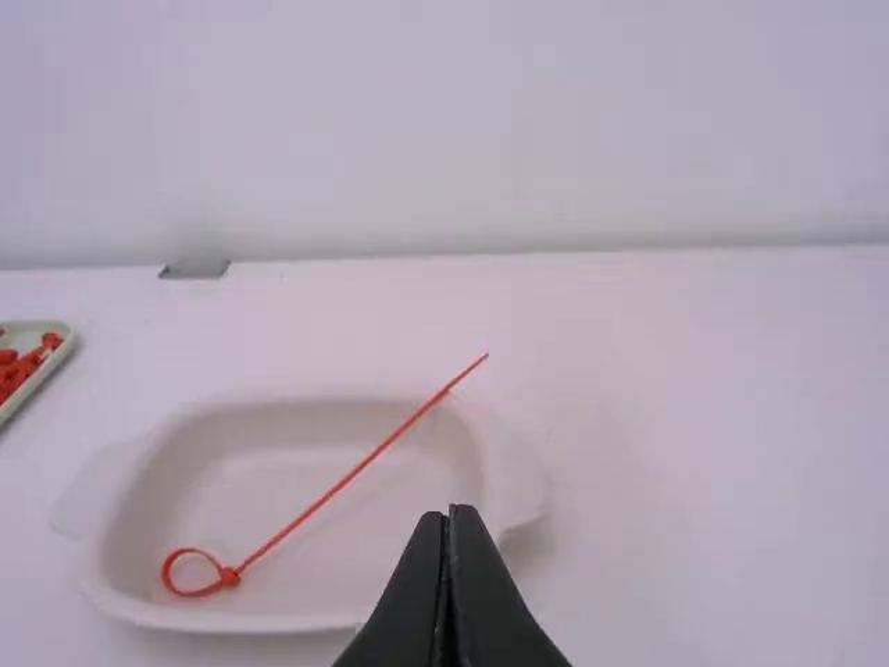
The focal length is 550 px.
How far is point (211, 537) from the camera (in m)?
0.29
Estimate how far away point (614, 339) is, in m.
0.43
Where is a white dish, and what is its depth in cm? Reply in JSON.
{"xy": [224, 473], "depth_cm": 32.2}
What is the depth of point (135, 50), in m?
0.46
